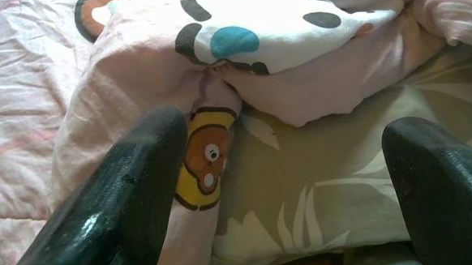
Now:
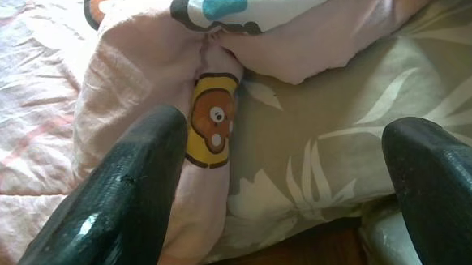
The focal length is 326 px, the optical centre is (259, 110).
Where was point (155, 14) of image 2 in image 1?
[157, 47]
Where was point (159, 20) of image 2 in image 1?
[161, 53]
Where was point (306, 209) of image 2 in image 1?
[294, 253]
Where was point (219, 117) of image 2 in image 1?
[213, 156]
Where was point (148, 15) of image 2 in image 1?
[149, 47]
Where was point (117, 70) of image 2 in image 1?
[109, 102]
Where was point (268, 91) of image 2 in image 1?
[266, 129]
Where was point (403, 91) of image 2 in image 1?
hidden
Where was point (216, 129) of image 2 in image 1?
[210, 168]
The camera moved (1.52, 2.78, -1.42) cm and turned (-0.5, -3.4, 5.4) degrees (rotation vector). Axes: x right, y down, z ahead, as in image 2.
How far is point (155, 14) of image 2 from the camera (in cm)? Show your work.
Same point in image 1: (157, 47)
Lens distortion: small
With the camera's turn undone = (157, 47) rotated by (0.5, 3.4, -5.4) degrees = (172, 54)
Shift in y = 54 - 14 = 40 px
Pixels from centre = 54 - 110 = -56 px
Depth = (focal length * move down - pixels from centre * move ahead) / shift = (326 * 2.78 - (-56) * (-1.42)) / 40 = (906.28 - 79.52) / 40 = 826.76 / 40 = 20.7 cm
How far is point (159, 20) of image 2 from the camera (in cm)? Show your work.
Same point in image 1: (161, 53)
Lens distortion: small
With the camera's turn undone = (161, 53) rotated by (0.5, 3.4, -5.4) degrees = (177, 59)
Shift in y = 59 - 20 = 39 px
Pixels from centre = 59 - 110 = -51 px
Depth = (focal length * move down - pixels from centre * move ahead) / shift = (326 * 2.78 - (-51) * (-1.42)) / 39 = (906.28 - 72.42) / 39 = 833.86 / 39 = 21.4 cm
